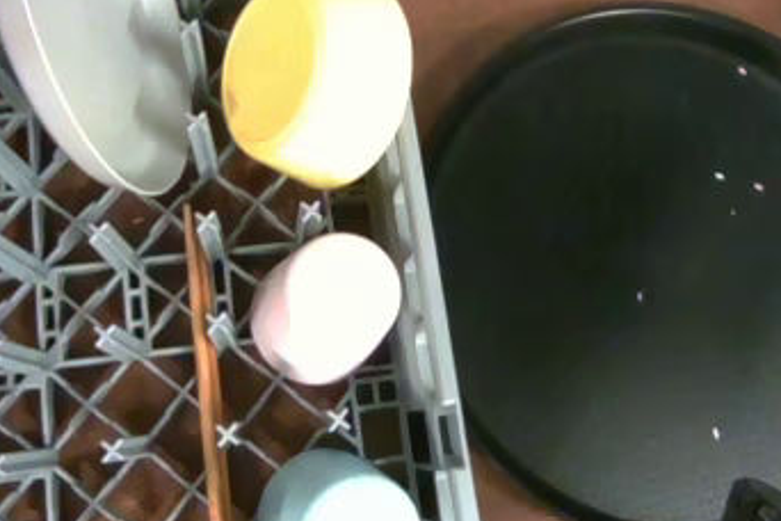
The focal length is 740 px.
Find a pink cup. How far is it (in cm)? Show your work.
Position in the image: (327, 307)
Edge pixels: (281, 262), (372, 353)
Size in pixels = √((372 − 281)² + (353 − 262)²) = 129 px
Actual size ≈ 6.3 cm
Distance from the camera = focal length × actual size / size in pixels = 740 × 6.3 / 129 = 36.1 cm
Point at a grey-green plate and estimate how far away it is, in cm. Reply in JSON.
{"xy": [78, 7], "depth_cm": 37.6}
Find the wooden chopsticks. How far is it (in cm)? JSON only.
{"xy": [211, 419], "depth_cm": 40.9}
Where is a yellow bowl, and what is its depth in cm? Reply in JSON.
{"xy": [316, 78], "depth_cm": 36.2}
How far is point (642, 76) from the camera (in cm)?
51.8
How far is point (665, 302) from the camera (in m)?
0.48
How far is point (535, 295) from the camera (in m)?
0.47
